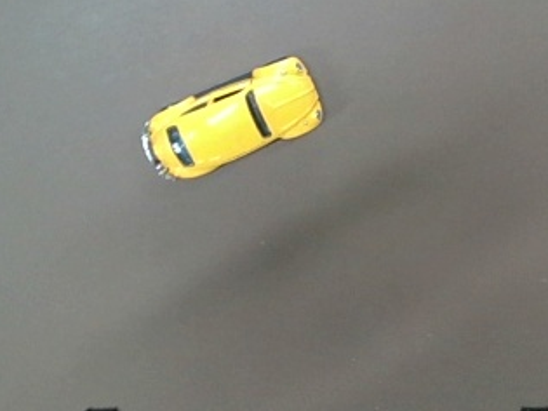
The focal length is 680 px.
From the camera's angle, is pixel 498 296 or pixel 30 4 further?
pixel 498 296

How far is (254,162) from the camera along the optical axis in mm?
439

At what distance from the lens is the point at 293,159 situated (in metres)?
0.44

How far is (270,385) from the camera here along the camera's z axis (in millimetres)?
484

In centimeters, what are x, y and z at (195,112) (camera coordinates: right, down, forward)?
(-4.5, -5.5, 40.0)

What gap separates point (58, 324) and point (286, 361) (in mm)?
152

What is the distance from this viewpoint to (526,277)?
18.27 inches

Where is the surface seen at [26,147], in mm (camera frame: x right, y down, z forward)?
(-149, -36, 433)

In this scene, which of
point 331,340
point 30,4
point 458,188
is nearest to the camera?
point 30,4

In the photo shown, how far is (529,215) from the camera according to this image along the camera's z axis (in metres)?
0.45

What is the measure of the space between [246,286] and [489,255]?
0.17 meters

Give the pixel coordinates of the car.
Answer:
(235, 119)

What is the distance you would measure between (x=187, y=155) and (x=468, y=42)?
7.50 inches

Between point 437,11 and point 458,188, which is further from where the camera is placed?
point 458,188

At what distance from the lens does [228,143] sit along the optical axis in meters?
0.40

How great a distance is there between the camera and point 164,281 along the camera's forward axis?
461 millimetres

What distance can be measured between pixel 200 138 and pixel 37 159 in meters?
0.11

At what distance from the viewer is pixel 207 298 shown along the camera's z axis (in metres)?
0.47
